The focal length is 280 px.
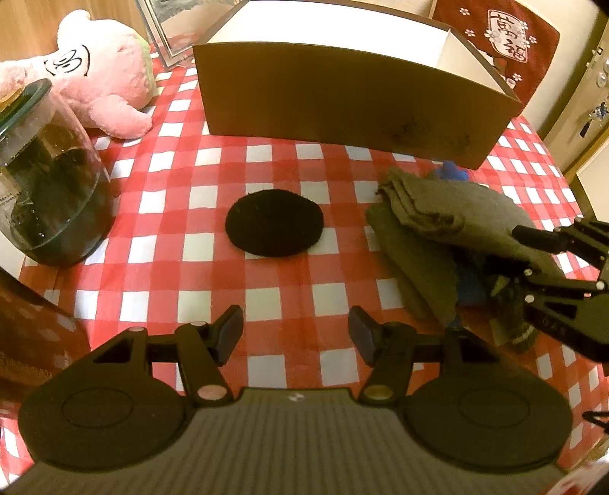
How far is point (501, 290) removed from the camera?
0.595 ft

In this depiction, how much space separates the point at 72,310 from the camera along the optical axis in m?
0.199

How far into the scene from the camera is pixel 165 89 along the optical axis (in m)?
0.357

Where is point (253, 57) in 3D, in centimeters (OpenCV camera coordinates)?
(-3.8, -16.7, 21.6)

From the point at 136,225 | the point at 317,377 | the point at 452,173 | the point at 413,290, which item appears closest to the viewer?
the point at 317,377

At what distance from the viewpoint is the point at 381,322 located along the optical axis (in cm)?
21.3

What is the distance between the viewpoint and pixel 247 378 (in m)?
0.188

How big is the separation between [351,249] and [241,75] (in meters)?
0.193

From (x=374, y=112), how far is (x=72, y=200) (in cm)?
29.4

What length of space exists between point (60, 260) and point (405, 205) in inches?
12.30

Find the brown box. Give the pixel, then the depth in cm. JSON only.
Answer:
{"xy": [342, 99], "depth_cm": 25.1}

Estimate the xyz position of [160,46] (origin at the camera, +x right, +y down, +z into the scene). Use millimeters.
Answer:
(-223, -322, 346)

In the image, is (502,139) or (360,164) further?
(502,139)

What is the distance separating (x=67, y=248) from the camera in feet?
0.638

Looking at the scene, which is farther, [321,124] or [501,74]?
[501,74]

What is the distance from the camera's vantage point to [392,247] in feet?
0.715

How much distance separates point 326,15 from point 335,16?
0.016 m

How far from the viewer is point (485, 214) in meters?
0.212
